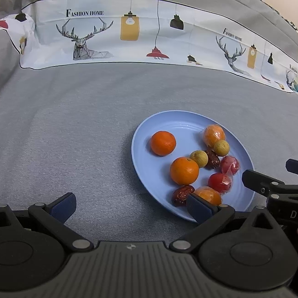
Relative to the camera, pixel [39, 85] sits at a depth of 31.5 centimeters.
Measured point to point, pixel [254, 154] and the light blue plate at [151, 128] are 21.6 centimeters apart.
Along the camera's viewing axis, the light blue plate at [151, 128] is 26.5 centimeters out.
